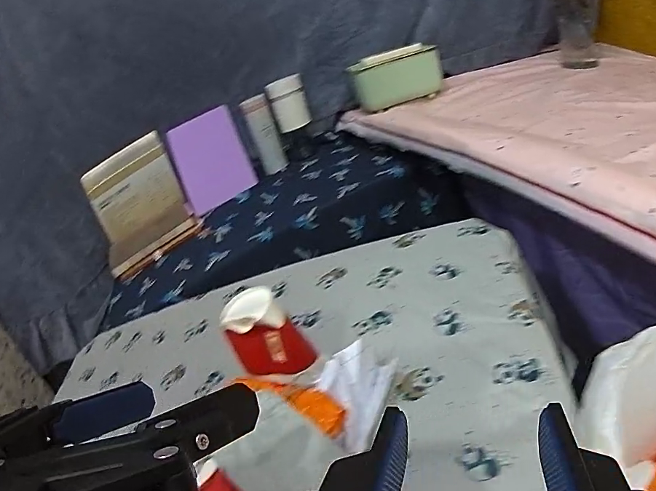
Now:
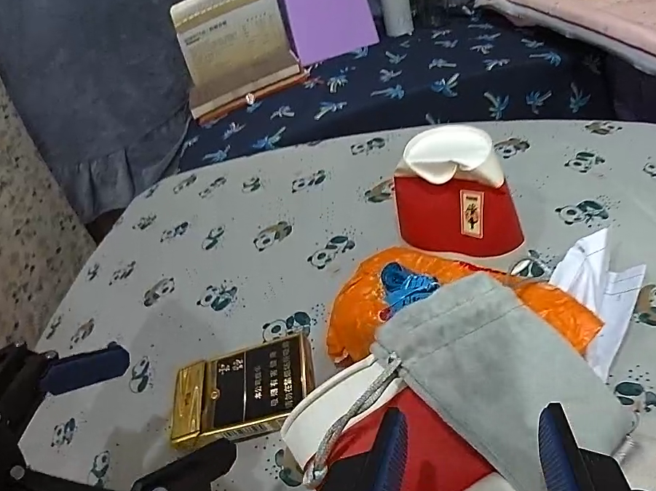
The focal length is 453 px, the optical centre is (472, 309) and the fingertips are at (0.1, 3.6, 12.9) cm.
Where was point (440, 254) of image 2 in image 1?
[264, 377]
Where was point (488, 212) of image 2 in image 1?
[286, 343]
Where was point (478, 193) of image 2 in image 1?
[275, 332]
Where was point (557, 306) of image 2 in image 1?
[313, 403]
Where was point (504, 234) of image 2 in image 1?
[300, 356]
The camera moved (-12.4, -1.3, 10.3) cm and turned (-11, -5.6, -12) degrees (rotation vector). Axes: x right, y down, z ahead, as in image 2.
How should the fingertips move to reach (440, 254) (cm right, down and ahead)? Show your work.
Same point in image 1: (264, 377)
Lens distortion: too large to triangulate
Estimated depth ≈ 27.5 cm
Right of the camera = (x - centre x) · depth / focal length = (440 - 472) · 27.5 / 453 = -1.9 cm
Down from the camera = (y - centre y) · depth / focal length = (254 - 309) · 27.5 / 453 = -3.3 cm
From the fingertips = (right, down, depth) - fingertips = (-1.9, -3.3, 27.5) - (0.1, 3.6, 12.9) = (-2.0, -6.9, 14.6) cm
Would closing now pinch that exact spot? no
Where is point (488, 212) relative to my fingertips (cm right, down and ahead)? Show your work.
Same point in image 1: (286, 343)
Lens distortion: too large to triangulate
Estimated depth ≈ 25.2 cm
Right of the camera = (x - centre x) · depth / focal length = (488 - 472) · 25.2 / 453 = 0.9 cm
Down from the camera = (y - centre y) · depth / focal length = (212 - 309) · 25.2 / 453 = -5.4 cm
From the fingertips = (right, down, depth) - fingertips = (0.9, -5.4, 25.2) - (0.1, 3.6, 12.9) = (0.8, -9.0, 12.3) cm
Would closing now pinch that exact spot? no
